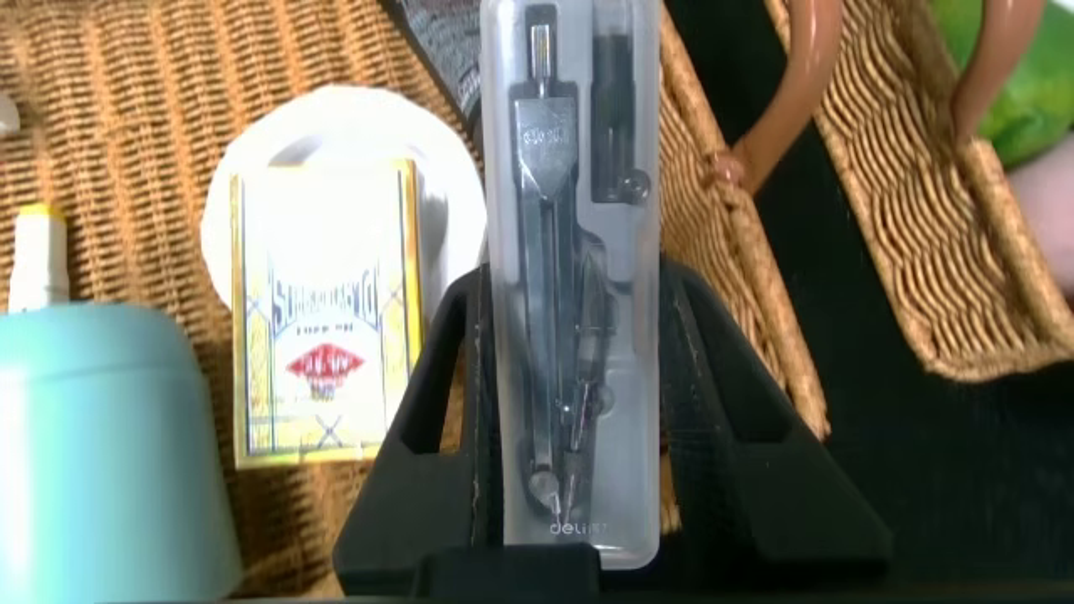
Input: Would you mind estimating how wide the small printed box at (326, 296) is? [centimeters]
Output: 6.0 centimeters
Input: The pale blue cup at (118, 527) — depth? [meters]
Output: 0.149 meters from the camera.
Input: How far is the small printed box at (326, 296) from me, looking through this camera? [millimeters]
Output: The camera is 175 millimeters from the small printed box at (326, 296).
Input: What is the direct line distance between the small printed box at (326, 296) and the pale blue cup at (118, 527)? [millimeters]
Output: Estimated: 85 millimeters.
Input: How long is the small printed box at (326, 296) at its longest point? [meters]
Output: 0.095 meters, roughly.
